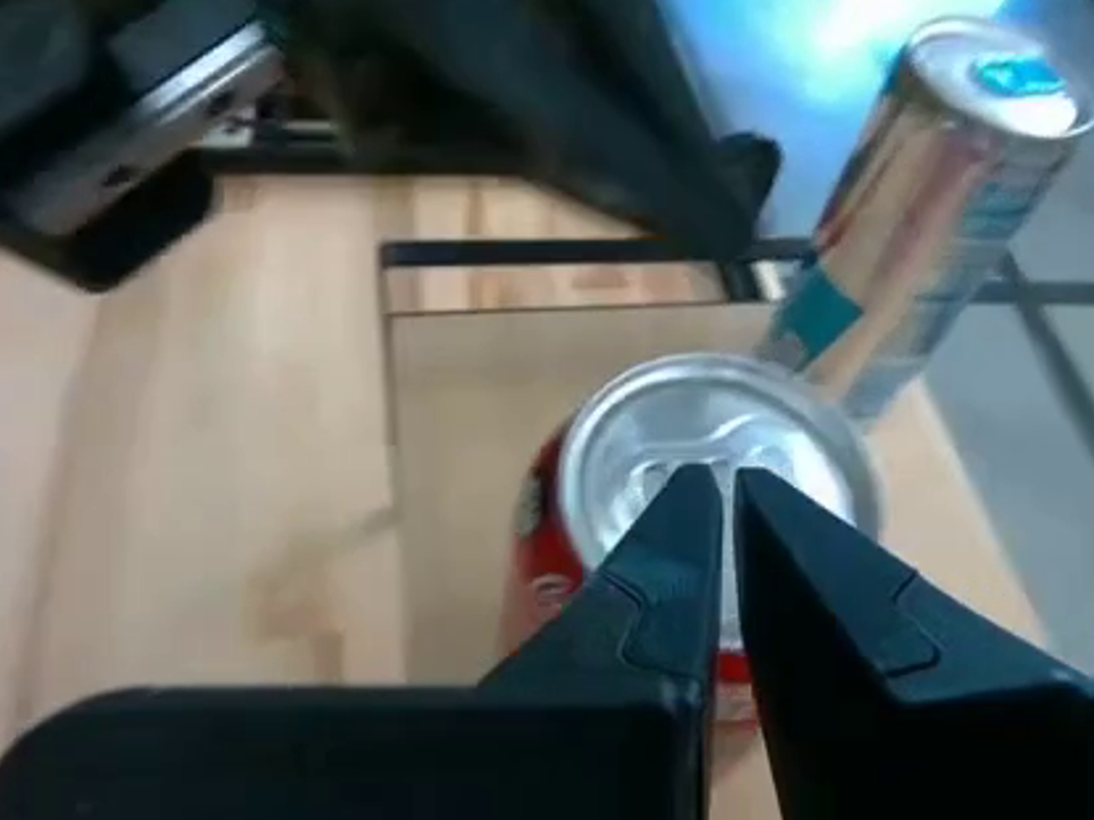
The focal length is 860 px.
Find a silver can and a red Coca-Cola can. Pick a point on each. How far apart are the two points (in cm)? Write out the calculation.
Silver can: pixel (987, 112), depth ≈ 21.0 cm
Red Coca-Cola can: pixel (723, 412), depth ≈ 14.4 cm
Difference across the image ≈ 9.9 cm
Depth difference = 21.0 - 14.4 = 6.6 cm
Total distance = √(difference across the image² + depth difference²) = √(9.9² + 6.6²) = 11.9 cm
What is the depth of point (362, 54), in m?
0.140
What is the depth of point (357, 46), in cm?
13.7
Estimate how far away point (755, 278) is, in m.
0.345
